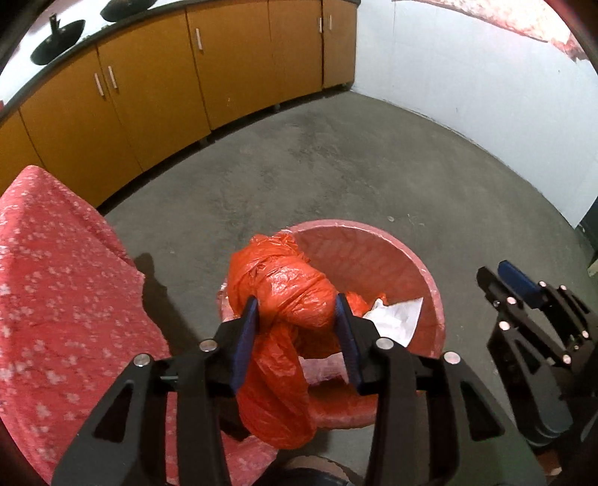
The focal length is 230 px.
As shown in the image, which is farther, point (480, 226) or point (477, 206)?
point (477, 206)

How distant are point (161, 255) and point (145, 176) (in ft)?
1.837

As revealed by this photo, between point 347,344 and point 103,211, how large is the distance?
1236 mm

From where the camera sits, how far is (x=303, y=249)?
1.172 ft

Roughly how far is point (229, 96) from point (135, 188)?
63.8cm

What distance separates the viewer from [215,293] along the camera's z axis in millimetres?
578

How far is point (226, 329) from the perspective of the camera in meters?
0.084

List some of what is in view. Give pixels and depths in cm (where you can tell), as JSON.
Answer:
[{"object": "red flowered cloth", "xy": [56, 280]}, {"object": "white paper", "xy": [400, 318], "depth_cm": 29.8}, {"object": "crumpled orange plastic bag", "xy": [292, 295], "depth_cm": 10.2}, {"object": "red bin", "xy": [374, 232], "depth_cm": 32.1}]

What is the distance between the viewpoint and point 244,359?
0.076m

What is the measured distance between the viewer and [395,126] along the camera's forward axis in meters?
1.091

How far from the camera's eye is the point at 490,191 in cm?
78.1

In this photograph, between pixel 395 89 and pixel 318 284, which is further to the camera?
pixel 395 89

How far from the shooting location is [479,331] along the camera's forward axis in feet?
1.495

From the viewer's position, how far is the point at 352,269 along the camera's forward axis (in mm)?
385

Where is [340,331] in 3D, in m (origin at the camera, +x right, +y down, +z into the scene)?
(0.018, 0.038, 0.093)

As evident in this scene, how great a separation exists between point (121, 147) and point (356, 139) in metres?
1.063

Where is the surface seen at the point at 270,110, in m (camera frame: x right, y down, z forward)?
(-0.170, -0.807, 1.229)

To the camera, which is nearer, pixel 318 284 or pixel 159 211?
pixel 318 284
